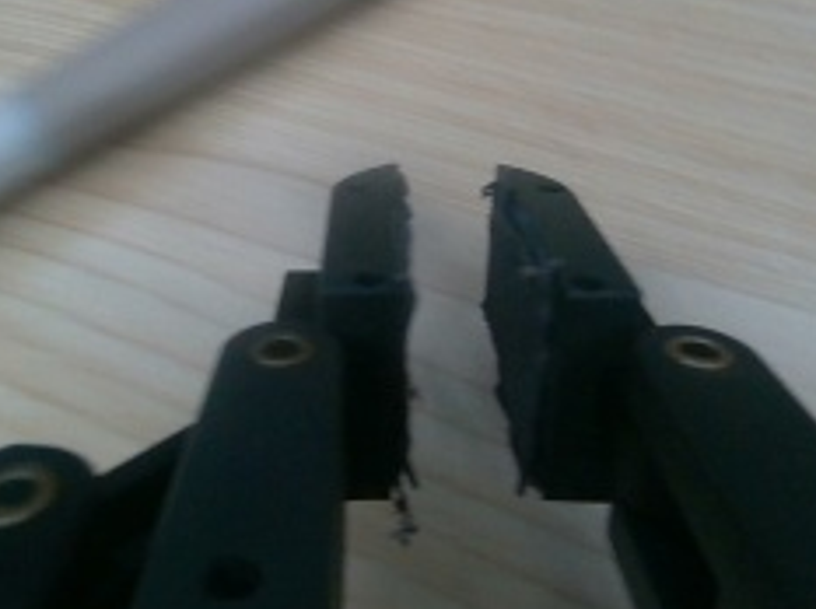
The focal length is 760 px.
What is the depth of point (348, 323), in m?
0.08
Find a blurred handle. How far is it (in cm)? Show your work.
Pixel: (155, 61)
Endpoints: (25, 82), (73, 163)
Size in the image = sqrt((73 - 25)^2 + (163 - 82)^2) = 94 px
Actual size: about 1.7 cm
Depth = focal length * actual size / size in the image = 760 * 1.7 / 94 = 13.7 cm
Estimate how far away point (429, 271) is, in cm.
13.2
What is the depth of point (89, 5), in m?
0.17
